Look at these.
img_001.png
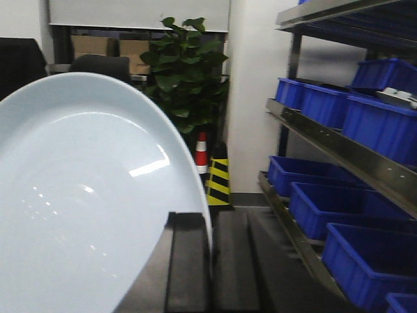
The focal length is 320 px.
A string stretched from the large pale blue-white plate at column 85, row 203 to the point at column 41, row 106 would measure 0.2 ft.
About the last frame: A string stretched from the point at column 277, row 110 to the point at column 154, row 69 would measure 3.2 ft.
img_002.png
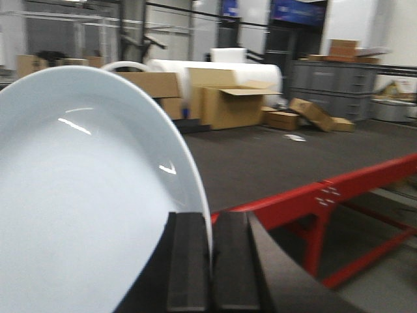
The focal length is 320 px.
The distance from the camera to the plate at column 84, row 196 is 0.6 ft.
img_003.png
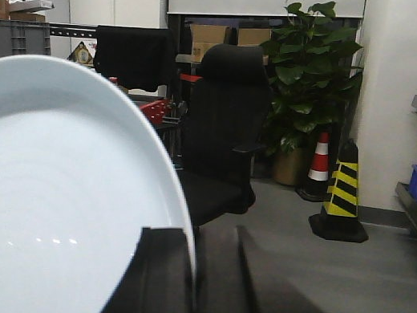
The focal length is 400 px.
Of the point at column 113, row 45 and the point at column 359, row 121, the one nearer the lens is the point at column 113, row 45.
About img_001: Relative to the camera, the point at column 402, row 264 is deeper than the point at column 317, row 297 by 4.3 ft.
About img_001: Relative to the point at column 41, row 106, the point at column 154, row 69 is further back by 7.2 ft.
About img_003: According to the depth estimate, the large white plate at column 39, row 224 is 0.5 ft from the camera.
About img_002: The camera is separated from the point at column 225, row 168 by 4.3 ft.
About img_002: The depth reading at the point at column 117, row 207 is 0.6 ft.
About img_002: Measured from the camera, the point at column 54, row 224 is 0.6 ft away.
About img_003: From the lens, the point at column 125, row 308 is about 0.3 ft away.
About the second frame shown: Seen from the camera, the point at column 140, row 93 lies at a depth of 0.5 ft.
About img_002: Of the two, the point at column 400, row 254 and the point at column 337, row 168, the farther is the point at column 400, row 254.
